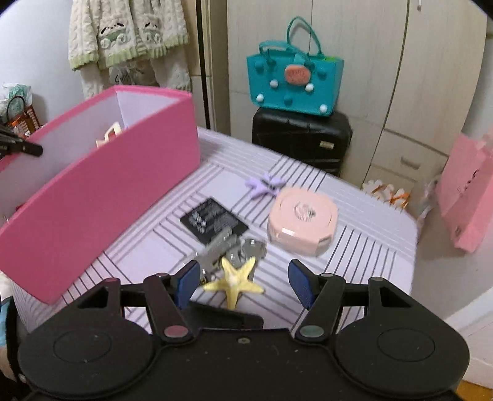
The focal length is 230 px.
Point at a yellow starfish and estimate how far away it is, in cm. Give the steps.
Pixel: (235, 282)
Edges: (226, 296), (255, 258)
Size in the image = sqrt((255 - 226)^2 + (296 - 258)^2) = 48 px
Actual size ≈ 4.6 cm
Distance = focal length * actual size / size in the image = 230 * 4.6 / 48 = 22.0 cm
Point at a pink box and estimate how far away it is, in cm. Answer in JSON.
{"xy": [81, 194], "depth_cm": 17.4}
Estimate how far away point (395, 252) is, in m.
0.231
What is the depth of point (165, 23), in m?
0.743
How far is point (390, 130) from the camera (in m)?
0.761
